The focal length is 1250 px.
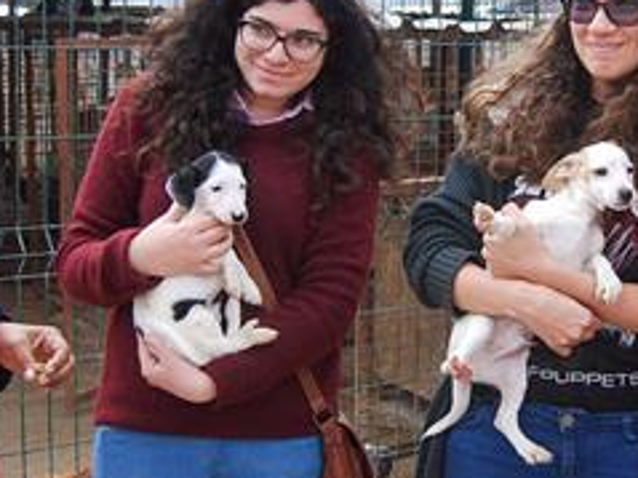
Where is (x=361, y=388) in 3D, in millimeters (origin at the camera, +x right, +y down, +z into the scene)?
(199, 681, 5761)

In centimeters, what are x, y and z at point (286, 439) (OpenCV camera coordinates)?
(-6, 41, 264)

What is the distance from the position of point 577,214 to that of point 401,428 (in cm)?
386

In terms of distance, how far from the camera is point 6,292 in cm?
987

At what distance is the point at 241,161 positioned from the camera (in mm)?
2622

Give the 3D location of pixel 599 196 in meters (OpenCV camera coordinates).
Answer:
(0.52, -0.08, 2.30)

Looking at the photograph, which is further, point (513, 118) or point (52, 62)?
point (52, 62)

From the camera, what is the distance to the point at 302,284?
8.58 ft

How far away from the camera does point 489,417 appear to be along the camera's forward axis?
2495 mm

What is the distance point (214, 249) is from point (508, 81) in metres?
0.71

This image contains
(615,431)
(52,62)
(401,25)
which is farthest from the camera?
(52,62)

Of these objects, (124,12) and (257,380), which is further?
(124,12)

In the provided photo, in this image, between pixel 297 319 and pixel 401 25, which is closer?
pixel 297 319

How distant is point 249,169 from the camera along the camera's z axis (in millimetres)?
2629

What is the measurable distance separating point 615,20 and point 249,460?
3.79 ft

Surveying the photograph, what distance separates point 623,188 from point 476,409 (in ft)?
1.83

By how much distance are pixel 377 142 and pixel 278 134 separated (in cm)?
21

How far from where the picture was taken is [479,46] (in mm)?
5794

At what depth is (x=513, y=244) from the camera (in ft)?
7.77

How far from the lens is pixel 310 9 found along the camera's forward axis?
8.45 feet

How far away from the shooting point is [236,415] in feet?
8.52

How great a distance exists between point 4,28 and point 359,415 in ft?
16.6

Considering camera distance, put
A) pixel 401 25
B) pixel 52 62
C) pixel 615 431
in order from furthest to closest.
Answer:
1. pixel 52 62
2. pixel 401 25
3. pixel 615 431
